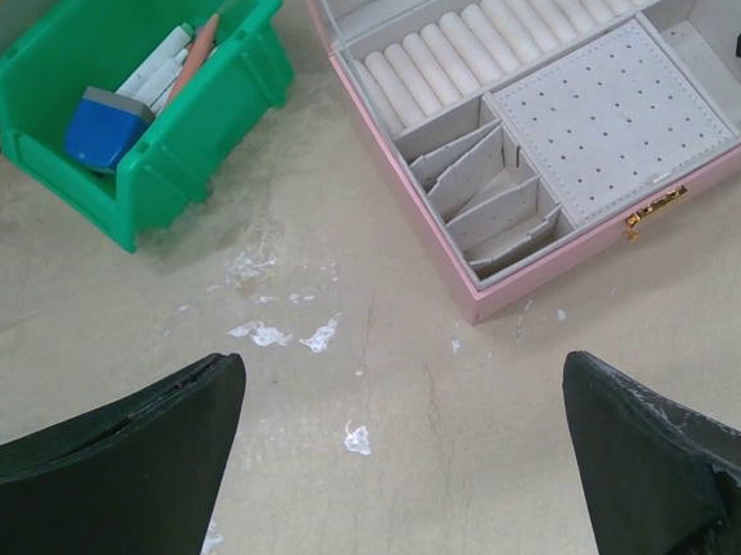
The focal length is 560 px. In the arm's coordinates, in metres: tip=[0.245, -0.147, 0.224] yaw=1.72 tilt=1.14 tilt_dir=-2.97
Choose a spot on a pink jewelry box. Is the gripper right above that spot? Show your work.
Pink jewelry box: at (592, 109)
Spot straight below the gripper: (430, 412)
Error right in the image ≈ 0.094 m
Error up in the image ≈ 0.163 m
Image right, in the arm's axes = (cos(yaw), sin(yaw)) = (cos(1.72), sin(1.72)) = (-0.149, 0.989)
Image up, in the arm's axes = (-sin(yaw), cos(yaw)) = (-0.989, -0.149)
Move = error right × image right + error up × image up = 0.094 × (-0.149, 0.989) + 0.163 × (-0.989, -0.149) = (-0.175, 0.069) m
Target = tip + move = (0.245, -0.147) + (-0.175, 0.069) = (0.070, -0.078) m
Length of the move = √((-0.175)² + 0.069²) = 0.188 m
Lined up (within 0.02 m)? 0.188 ≥ 0.02, so no
